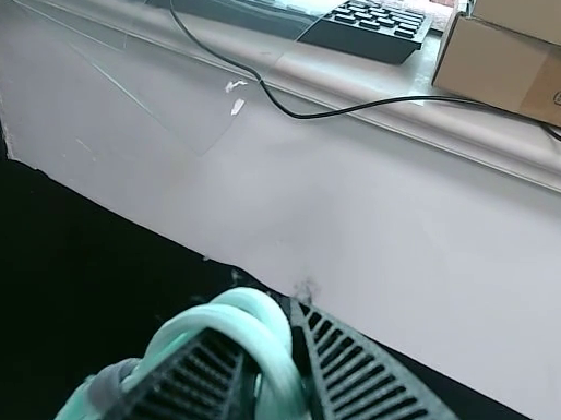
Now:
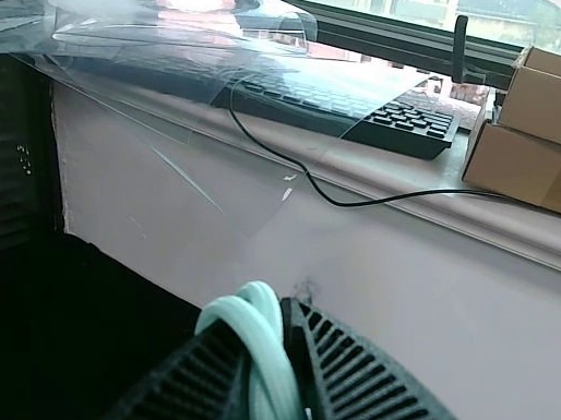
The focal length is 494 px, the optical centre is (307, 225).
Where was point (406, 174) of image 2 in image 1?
[371, 80]
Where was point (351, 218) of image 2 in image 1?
[312, 132]
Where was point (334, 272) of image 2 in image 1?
[297, 193]
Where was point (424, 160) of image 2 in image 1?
[391, 65]
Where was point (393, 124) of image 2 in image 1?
[357, 23]
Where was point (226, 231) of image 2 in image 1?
[179, 152]
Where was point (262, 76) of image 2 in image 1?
out of view
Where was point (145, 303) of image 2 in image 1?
[101, 232]
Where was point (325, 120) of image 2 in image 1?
[280, 19]
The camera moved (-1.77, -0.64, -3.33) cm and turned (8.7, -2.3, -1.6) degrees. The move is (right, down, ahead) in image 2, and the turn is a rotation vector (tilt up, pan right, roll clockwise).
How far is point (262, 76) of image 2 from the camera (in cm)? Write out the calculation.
Same point in image 1: out of view, so can't triangulate
Depth by eye ≈ 48.0 cm
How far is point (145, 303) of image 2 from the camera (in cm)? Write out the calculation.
Same point in image 1: (101, 232)
Lens distortion: small
With the camera's turn undone = (101, 232) rotated by (-8.7, 2.3, 1.6) degrees = (120, 302)
Disparity in x = 120 - 145 = -25 px
Pixels from centre = 120 - 307 = -187 px
Depth = (focal length * move right - pixels from centre * move ahead) / disparity = (494 * (-1.77) - (-187) * (-3.33)) / (-25) = (-874.38 - 622.71) / (-25) = -1497.09 / (-25) = 59.9 cm
